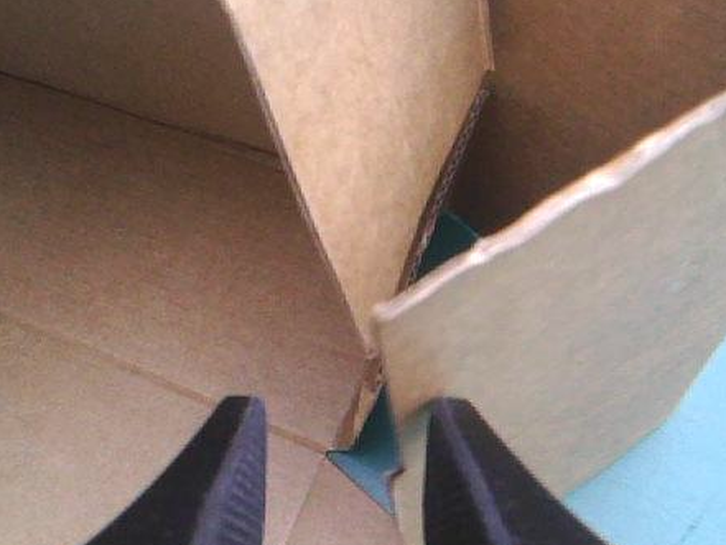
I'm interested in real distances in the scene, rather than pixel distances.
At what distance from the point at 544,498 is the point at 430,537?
0.093 ft

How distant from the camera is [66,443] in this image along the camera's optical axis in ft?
0.90

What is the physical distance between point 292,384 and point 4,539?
0.10 metres

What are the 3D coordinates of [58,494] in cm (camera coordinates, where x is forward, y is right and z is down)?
(26.7, -10.0, 7.3)

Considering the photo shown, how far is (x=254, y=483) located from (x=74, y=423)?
189mm

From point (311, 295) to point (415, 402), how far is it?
0.570 feet

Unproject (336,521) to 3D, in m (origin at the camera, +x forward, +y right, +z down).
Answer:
(0.263, -0.009, 0.079)

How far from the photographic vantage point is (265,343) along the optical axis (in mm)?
280

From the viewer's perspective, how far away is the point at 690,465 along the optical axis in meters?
0.26

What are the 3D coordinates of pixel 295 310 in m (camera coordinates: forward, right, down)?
(0.284, -0.024, 0.013)

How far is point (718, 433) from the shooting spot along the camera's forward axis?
0.27 m

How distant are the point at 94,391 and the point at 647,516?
7.24 inches

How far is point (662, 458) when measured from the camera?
10.37 inches

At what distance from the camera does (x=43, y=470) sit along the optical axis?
27.1 cm

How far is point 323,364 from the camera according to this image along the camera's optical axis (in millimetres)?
275

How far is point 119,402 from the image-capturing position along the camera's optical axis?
277 millimetres

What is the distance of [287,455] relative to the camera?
27.0 cm
